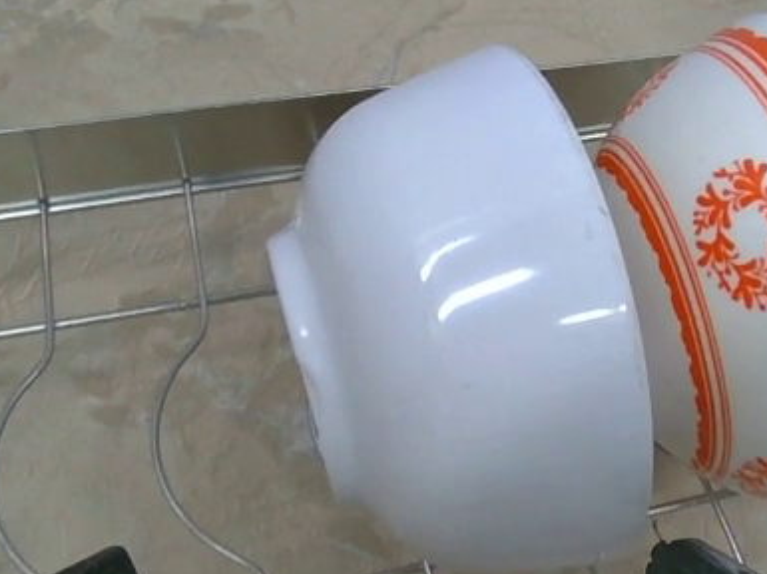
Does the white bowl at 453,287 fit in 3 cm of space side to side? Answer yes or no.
No
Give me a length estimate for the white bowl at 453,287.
~9.5 cm
